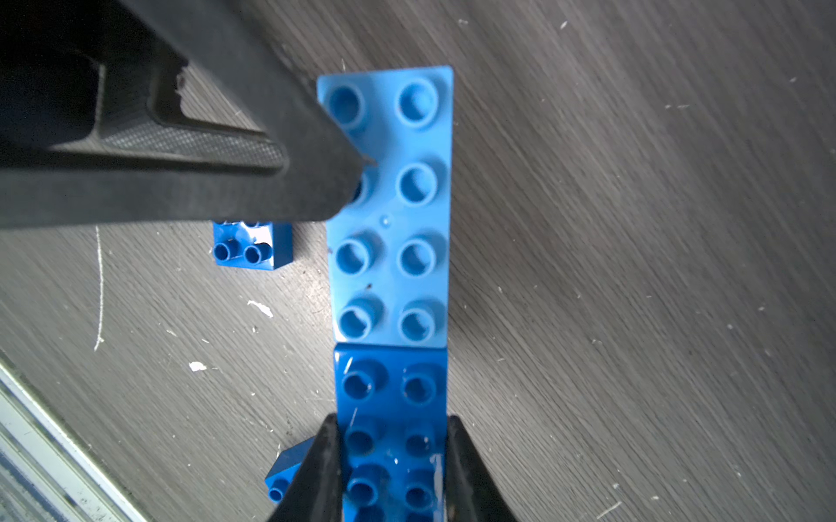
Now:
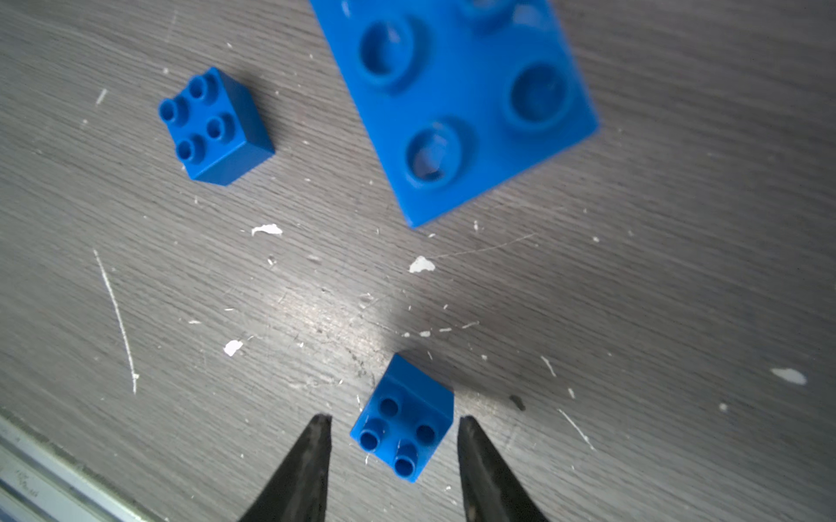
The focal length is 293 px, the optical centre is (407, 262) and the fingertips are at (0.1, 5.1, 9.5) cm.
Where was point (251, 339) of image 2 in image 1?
[215, 369]
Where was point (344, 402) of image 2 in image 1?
[269, 444]
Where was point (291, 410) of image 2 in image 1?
[227, 430]
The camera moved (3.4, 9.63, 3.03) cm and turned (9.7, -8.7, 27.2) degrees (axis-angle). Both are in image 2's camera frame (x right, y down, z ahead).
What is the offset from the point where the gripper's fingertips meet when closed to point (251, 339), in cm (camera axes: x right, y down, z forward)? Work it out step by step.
In image 1: (215, 369)
Lens distortion: small
Without the rotation = (215, 369) rotated by (-9.7, 8.7, -27.2) degrees = (337, 488)
Shift in y = 488 - 339 = 149 px
Pixels from centre = 488 - 262 = 226 px
Depth = (focal length × move down - pixels from centre × move ahead) / shift = (293 × 9.63 - 226 × 3.03) / 149 = (2821.59 - 684.78) / 149 = 2136.81 / 149 = 14.3 cm
Right of the camera ≈ -7.5 cm
Down from the camera ≈ 3.5 cm
Offset = (right, down, depth) - fingertips = (-7.5, 3.5, 14.3) - (0.1, 5.1, 9.5) = (-7.6, -1.6, 4.8) cm
Is that point where the fingertips would close? no
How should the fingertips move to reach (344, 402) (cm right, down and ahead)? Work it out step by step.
In image 1: (269, 444)
Lens distortion: small
Without the rotation = (269, 444) rotated by (-9.7, 8.7, -27.2) degrees = (421, 551)
Shift in y = 551 - 402 = 149 px
Pixels from centre = 551 - 262 = 289 px
Depth = (focal length × move down - pixels from centre × move ahead) / shift = (293 × 9.63 - 289 × 3.03) / 149 = (2821.59 - 875.67) / 149 = 1945.92 / 149 = 13.1 cm
Right of the camera ≈ -2.8 cm
Down from the camera ≈ 5.8 cm
Offset = (right, down, depth) - fingertips = (-2.8, 5.8, 13.1) - (0.1, 5.1, 9.5) = (-2.9, 0.7, 3.6) cm
Is that point where the fingertips would close? no
